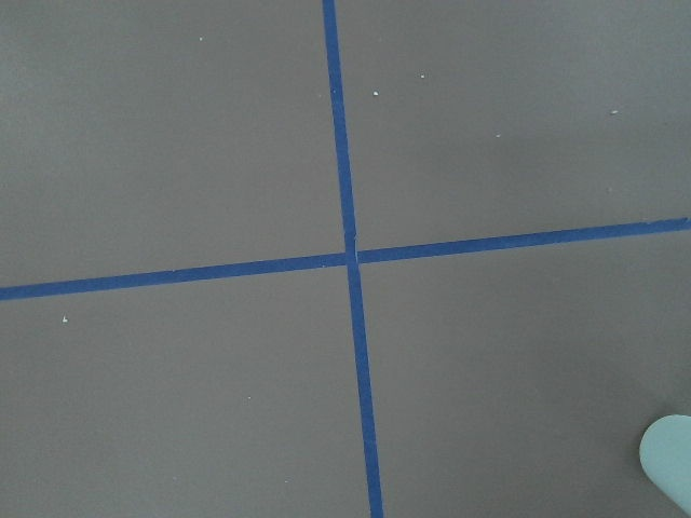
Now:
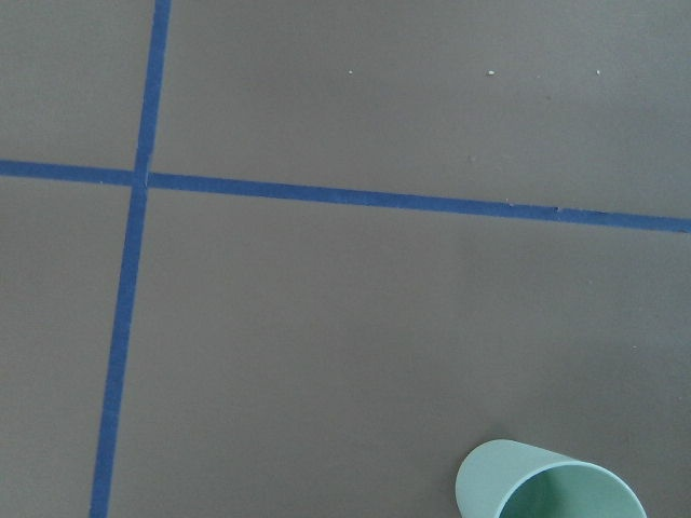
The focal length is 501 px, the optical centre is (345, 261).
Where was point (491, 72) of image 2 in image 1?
[614, 112]
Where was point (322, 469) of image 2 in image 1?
[534, 458]
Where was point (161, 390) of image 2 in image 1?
[402, 418]
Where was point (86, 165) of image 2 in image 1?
[308, 255]
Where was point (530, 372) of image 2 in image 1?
[685, 356]
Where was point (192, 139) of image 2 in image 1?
[384, 219]
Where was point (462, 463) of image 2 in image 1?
[642, 438]
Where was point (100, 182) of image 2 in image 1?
[322, 267]
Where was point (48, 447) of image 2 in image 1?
[328, 474]
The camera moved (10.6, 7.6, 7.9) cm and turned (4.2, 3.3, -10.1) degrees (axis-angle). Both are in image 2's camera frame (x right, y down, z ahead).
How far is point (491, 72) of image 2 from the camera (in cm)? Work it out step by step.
In image 1: (614, 112)
Lens distortion: small
Corrected for the turn = (614, 112) rotated by (-4.2, -3.3, 10.1) degrees = (592, 199)
Shift in y = 199 - 72 = 127 px
Pixels from centre = 199 - 261 = -62 px
Depth = (focal length × move down - pixels from centre × move ahead) / shift = (501 × 7.6 - (-62) × 7.9) / 127 = (3807.6 - (-489.8)) / 127 = 4297.4 / 127 = 33.8 cm
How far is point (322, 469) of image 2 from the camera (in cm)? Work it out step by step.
In image 1: (534, 458)
Lens distortion: small
Corrected for the turn = (534, 458) rotated by (-4.2, -3.3, 10.1) degrees = (467, 526)
Shift in x = 467 - 322 = 145 px
Pixels from centre = 467 - 345 = 122 px
Depth = (focal length × move right - pixels from centre × move ahead) / shift = (501 × 10.6 - 122 × 7.9) / 145 = (5310.6 - 963.8) / 145 = 4346.8 / 145 = 30.0 cm
